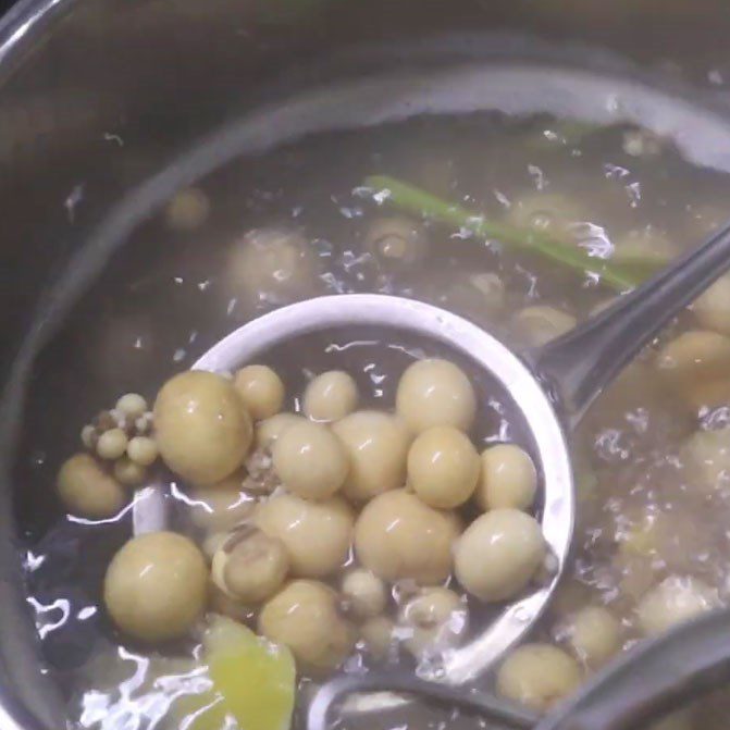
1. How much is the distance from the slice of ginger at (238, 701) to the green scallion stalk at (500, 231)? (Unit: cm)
15.2 cm
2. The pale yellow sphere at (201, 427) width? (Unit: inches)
0.9 in
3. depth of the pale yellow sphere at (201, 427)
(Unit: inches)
16.3 in
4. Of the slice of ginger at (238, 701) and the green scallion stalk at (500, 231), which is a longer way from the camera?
the green scallion stalk
